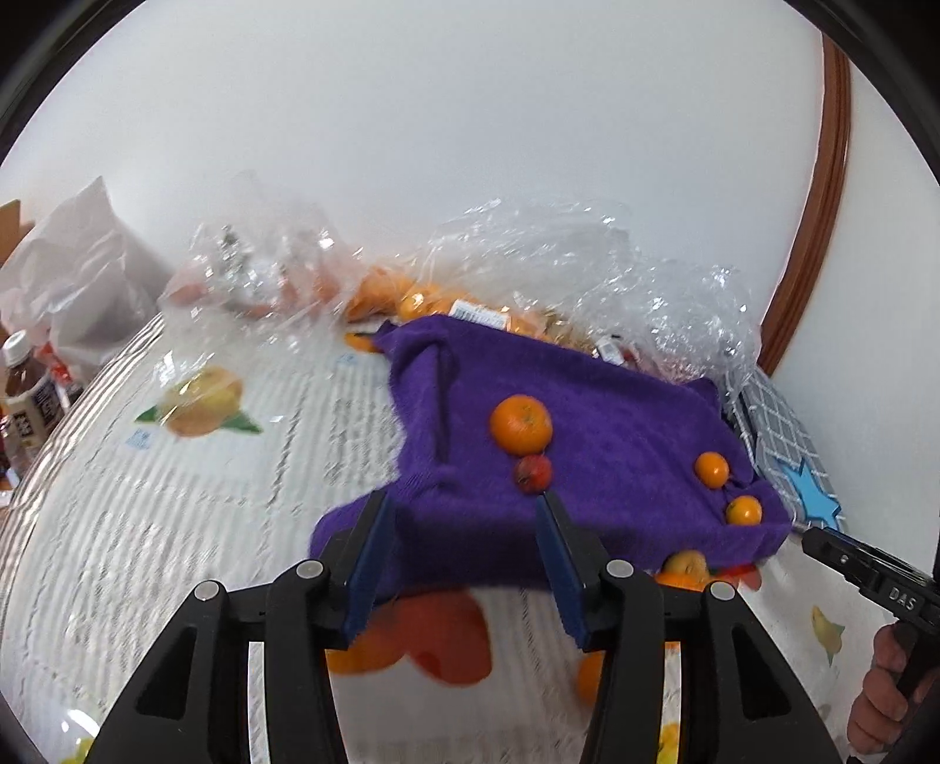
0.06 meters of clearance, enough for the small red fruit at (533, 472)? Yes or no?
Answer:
yes
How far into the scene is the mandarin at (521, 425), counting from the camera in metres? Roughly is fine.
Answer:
0.22 meters
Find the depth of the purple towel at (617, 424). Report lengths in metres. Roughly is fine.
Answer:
0.32 meters
